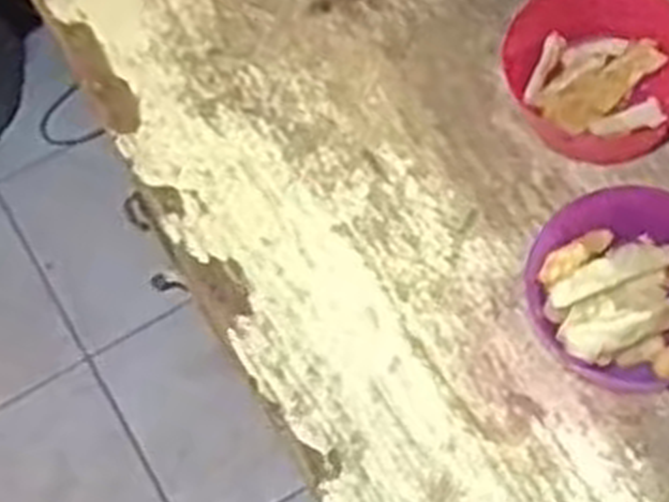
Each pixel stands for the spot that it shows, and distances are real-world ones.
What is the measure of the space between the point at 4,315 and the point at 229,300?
921 millimetres

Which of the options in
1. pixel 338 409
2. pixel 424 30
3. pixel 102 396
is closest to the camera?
pixel 338 409

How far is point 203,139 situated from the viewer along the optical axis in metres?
0.745

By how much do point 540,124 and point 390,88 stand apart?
0.103m

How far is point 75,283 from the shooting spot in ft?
5.091

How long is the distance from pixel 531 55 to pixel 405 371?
21.1 cm

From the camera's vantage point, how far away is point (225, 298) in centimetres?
69.4

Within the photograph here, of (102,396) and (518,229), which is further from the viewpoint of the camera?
(102,396)

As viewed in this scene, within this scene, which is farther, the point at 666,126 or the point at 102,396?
the point at 102,396

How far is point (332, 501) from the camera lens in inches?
24.59

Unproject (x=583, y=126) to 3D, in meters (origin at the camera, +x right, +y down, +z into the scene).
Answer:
(0.149, -0.076, 0.685)

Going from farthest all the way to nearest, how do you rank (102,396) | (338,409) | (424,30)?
(102,396) → (424,30) → (338,409)

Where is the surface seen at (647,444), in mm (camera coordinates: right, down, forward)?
(167, 105, 604)

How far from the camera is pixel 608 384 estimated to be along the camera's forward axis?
2.042 ft

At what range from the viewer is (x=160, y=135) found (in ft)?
2.468

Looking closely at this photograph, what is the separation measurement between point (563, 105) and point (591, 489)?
0.233 meters

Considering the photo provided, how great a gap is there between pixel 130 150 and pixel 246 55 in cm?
9.5

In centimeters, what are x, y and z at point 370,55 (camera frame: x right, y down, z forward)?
(2.4, -12.4, 75.2)

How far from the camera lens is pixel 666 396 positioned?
2.010ft

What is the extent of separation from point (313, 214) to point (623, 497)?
0.247 metres

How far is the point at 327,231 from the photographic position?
0.699 m

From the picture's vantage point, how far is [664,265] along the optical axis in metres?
0.610

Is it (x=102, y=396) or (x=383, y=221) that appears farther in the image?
(x=102, y=396)
